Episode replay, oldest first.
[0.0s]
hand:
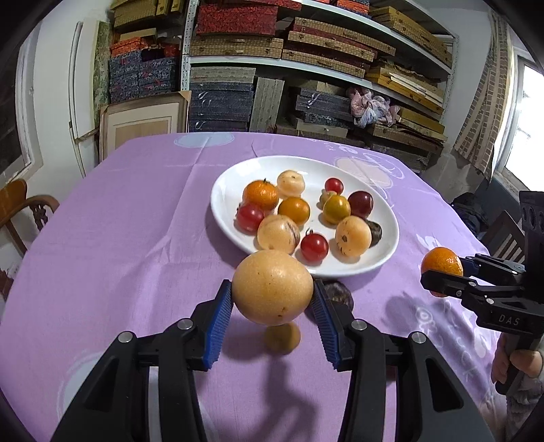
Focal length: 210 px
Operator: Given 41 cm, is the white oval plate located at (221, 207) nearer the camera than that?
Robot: yes
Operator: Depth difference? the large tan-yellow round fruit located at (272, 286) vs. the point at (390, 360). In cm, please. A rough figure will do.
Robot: 4
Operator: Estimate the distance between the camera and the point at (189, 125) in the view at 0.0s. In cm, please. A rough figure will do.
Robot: 114
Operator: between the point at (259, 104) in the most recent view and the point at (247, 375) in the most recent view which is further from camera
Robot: point at (259, 104) in the most recent view
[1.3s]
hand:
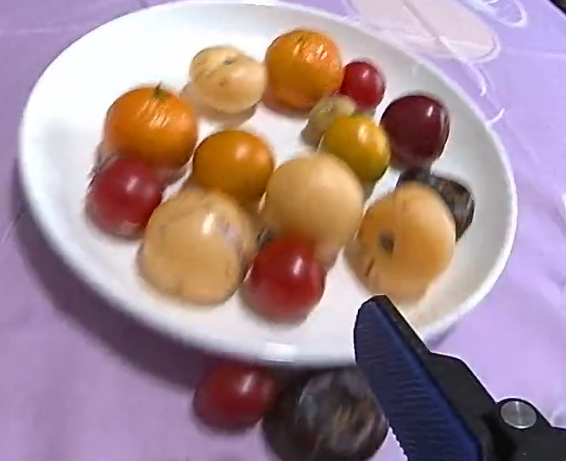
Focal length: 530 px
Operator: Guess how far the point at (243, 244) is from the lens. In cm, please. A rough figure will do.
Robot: 21
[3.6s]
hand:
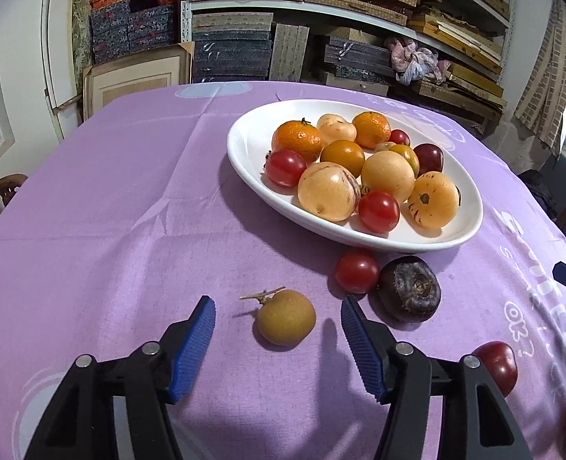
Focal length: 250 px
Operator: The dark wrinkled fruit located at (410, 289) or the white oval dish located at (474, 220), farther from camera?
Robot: white oval dish
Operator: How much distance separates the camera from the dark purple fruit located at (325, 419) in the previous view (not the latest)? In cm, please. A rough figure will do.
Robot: 18
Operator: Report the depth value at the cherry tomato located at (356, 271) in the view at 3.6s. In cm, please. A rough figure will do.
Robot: 14
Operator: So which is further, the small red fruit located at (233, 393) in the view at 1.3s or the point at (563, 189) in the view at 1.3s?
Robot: point at (563, 189) in the view at 1.3s
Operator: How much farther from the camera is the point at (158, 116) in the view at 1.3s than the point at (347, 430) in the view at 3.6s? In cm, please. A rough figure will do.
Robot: 14
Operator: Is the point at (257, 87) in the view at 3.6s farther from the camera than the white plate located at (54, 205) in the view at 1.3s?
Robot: yes
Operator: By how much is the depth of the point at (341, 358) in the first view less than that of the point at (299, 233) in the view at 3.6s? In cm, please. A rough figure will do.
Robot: 12
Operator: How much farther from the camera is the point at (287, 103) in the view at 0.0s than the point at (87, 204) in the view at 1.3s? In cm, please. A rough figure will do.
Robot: 101
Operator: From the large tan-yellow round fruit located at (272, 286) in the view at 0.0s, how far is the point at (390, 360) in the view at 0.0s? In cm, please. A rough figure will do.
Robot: 7
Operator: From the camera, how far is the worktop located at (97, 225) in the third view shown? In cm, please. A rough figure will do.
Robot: 17
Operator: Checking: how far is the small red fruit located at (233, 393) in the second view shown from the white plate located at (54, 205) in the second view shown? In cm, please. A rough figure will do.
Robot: 11
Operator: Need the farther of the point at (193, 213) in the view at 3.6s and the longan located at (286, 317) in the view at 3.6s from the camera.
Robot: point at (193, 213) in the view at 3.6s
